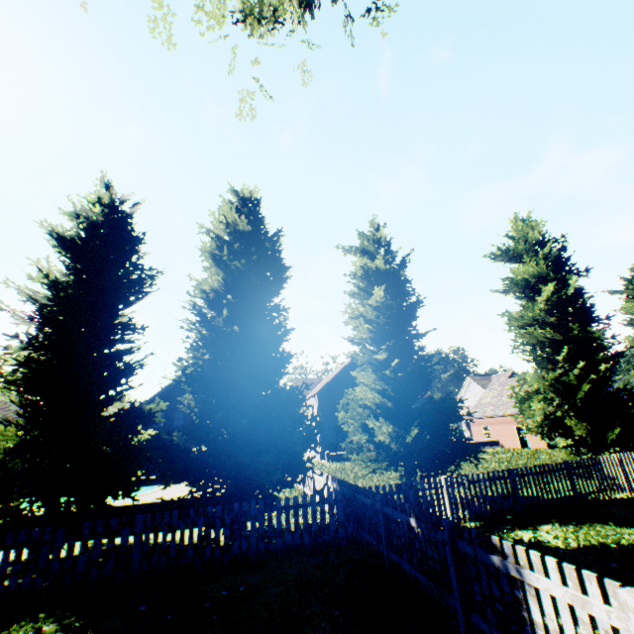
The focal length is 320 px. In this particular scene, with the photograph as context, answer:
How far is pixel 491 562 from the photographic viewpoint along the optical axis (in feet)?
12.5

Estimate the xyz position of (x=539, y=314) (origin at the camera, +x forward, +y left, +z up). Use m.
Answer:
(15.57, -10.92, 0.12)

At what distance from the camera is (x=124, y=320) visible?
40.1 feet

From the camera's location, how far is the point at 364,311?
560 inches

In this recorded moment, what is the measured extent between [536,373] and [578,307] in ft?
12.2

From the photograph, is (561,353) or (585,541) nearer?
(585,541)

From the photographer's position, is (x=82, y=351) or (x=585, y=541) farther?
(x=82, y=351)

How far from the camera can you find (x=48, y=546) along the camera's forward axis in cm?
655

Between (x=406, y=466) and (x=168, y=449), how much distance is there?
28.5ft

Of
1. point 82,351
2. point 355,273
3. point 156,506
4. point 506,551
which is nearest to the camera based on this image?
point 506,551

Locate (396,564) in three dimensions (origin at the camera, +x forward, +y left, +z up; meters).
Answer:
(6.30, -1.59, -4.91)

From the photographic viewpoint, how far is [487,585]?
393cm

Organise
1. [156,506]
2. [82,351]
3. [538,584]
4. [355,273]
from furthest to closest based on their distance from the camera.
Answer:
[355,273] > [156,506] > [82,351] > [538,584]

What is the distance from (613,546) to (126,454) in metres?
12.2

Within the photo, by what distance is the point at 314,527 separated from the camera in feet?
26.0

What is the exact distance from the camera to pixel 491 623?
3.86m

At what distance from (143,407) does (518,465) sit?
71.7ft

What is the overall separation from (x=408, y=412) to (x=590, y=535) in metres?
5.87

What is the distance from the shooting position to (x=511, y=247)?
58.7ft

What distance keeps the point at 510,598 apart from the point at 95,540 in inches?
306

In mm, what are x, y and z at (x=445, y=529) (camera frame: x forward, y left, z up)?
(4621, -1870, -3098)

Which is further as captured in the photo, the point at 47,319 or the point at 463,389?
the point at 463,389

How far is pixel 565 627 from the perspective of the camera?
2986mm
